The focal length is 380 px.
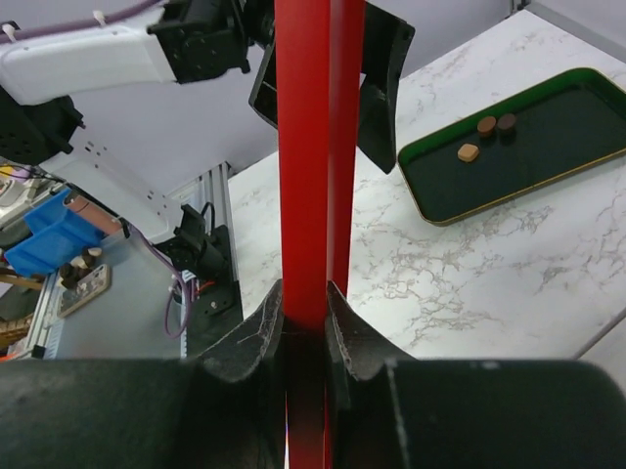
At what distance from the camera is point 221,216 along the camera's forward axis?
2.664ft

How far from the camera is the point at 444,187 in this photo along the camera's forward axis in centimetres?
59.5

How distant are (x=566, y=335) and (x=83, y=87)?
579 mm

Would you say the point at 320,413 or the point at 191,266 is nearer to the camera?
the point at 320,413

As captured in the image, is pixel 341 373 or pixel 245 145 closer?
pixel 341 373

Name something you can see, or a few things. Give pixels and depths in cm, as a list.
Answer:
- dark green tray (548,166): 53.3 cm

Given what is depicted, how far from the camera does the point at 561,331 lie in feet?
1.375

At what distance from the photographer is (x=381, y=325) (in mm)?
520

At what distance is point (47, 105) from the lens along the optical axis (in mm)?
438

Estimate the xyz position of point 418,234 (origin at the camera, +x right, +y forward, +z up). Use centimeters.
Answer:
(16.0, 57.2, 0.1)

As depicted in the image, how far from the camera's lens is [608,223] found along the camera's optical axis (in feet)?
1.501

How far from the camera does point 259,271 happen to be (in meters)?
0.680

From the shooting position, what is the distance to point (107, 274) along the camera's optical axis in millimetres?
887

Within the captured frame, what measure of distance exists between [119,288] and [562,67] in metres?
0.951

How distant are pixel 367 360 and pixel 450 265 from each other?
0.483 m

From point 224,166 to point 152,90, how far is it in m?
0.227

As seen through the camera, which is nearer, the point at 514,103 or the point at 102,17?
the point at 102,17

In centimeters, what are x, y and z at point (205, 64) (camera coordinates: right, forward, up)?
(-10.0, 36.3, 16.3)
